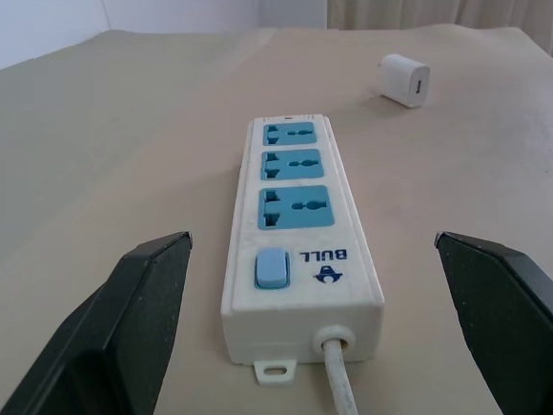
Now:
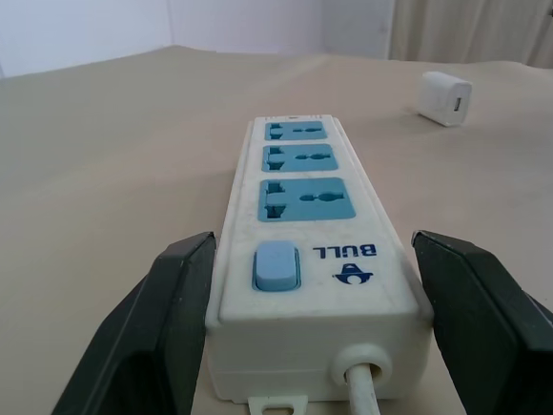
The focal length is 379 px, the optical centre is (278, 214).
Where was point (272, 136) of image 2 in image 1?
[269, 141]
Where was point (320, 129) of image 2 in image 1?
[311, 131]
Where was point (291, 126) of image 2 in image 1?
[286, 128]
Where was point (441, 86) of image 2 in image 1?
[402, 70]
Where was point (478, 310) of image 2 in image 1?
on the gripper
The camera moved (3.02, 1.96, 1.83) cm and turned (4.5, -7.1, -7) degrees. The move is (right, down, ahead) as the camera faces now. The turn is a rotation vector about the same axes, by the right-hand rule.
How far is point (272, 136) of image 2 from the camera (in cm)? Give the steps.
Match in image 1: (269, 141)
Lens distortion: small
Without the rotation = (269, 141) rotated by (-4.5, 7.1, 7) degrees = (323, 173)
Shift in x = 323 - 272 = 51 px
Pixels from centre = 323 - 278 = 45 px
Depth = (focal length × move right - pixels from centre × move ahead) / shift = (379 × 3.02 - 45 × 1.83) / 51 = (1144.58 - 82.35) / 51 = 1062.23 / 51 = 20.8 cm
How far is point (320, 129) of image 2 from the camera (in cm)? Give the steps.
Match in image 1: (311, 131)
Lens distortion: small
Without the rotation = (311, 131) rotated by (-4.5, 7.1, 7) degrees = (366, 168)
Shift in x = 366 - 320 = 46 px
Pixels from centre = 366 - 278 = 88 px
Depth = (focal length × move right - pixels from centre × move ahead) / shift = (379 × 3.02 - 88 × 1.83) / 46 = (1144.58 - 161.04) / 46 = 983.54 / 46 = 21.4 cm
